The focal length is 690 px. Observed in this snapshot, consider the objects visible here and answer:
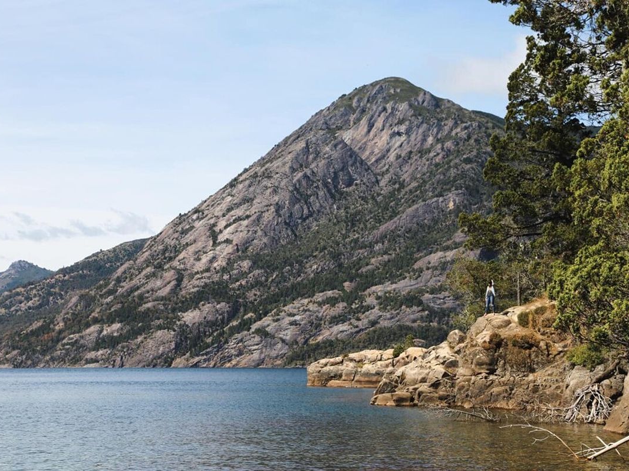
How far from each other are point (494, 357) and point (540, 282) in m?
19.1

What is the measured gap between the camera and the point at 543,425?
46851 mm

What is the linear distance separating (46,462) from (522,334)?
3651 centimetres

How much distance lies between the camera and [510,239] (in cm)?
5322

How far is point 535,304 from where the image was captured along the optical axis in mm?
57057

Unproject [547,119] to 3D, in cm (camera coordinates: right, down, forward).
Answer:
(1754, -875, 5168)

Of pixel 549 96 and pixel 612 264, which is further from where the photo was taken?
pixel 549 96

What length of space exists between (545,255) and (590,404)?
12.4 m

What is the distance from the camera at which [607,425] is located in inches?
1637

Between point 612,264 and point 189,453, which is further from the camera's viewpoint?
point 189,453

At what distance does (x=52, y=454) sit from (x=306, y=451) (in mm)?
15388

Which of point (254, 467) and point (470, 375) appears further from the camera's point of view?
point (470, 375)

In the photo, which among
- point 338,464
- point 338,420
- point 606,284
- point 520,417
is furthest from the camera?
point 338,420

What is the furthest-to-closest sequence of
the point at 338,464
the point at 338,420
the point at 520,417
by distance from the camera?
the point at 338,420 > the point at 520,417 > the point at 338,464

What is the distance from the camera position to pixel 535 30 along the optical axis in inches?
1742

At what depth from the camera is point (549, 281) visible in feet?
201

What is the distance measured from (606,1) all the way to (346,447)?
2959 centimetres

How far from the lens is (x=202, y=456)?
129ft

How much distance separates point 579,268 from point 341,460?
618 inches

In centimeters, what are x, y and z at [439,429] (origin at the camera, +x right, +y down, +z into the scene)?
(861, 1339, 4734)

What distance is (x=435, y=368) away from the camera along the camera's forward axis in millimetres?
66640

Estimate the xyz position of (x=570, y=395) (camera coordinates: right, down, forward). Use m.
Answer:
(18.30, 11.42, 49.09)

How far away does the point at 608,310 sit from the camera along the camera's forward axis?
30.3 meters
